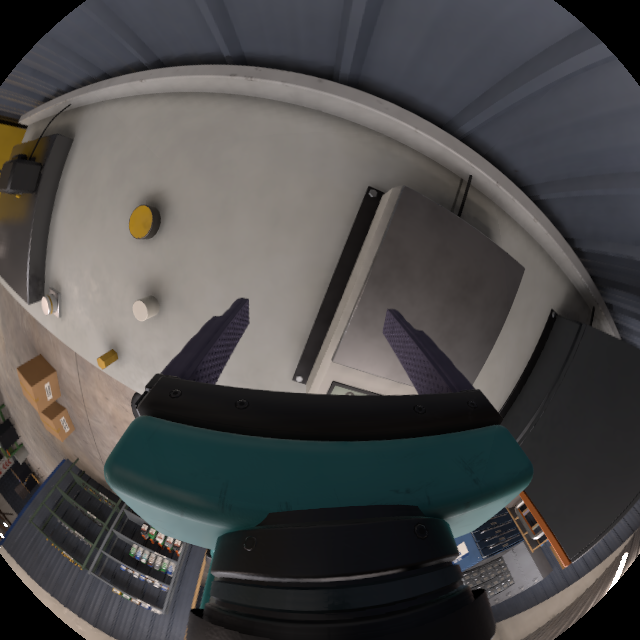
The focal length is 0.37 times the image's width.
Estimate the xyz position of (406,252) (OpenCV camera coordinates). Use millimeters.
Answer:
(108, -84, 276)

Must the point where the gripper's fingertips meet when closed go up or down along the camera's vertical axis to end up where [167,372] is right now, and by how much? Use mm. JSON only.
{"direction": "down", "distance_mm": 28}

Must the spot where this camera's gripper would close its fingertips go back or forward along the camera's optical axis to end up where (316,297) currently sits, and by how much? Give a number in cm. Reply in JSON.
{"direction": "forward", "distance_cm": 17.8}

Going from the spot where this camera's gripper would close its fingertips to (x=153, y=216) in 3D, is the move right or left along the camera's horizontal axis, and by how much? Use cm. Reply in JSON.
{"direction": "left", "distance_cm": 28.3}

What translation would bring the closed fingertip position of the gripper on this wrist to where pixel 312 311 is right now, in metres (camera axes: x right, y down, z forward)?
(-0.011, -0.010, 0.185)

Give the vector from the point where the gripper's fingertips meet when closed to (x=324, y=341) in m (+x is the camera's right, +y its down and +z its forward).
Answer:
(0.009, 0.039, 0.179)

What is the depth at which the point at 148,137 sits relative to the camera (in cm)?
28.3

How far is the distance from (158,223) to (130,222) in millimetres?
60

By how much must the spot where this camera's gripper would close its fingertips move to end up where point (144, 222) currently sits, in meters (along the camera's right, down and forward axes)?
(-0.303, -0.166, 0.105)

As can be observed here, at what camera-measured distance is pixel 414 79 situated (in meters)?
0.22

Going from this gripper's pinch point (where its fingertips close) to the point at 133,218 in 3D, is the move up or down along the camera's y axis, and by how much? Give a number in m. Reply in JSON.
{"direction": "up", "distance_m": 0.178}

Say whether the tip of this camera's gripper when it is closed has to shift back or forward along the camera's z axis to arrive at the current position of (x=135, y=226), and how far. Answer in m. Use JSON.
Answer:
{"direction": "forward", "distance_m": 0.105}

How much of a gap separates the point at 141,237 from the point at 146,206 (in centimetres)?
5.6

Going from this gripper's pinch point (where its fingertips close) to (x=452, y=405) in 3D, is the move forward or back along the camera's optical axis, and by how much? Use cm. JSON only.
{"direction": "back", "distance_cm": 13.4}

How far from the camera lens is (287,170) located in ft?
1.07

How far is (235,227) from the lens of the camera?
350 mm

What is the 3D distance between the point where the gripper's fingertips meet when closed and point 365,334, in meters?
0.12

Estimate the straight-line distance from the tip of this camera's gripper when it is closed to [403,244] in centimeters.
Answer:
15.3

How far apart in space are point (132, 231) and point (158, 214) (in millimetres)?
59

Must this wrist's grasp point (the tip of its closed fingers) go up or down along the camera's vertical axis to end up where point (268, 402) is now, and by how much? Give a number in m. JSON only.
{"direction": "down", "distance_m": 0.030}
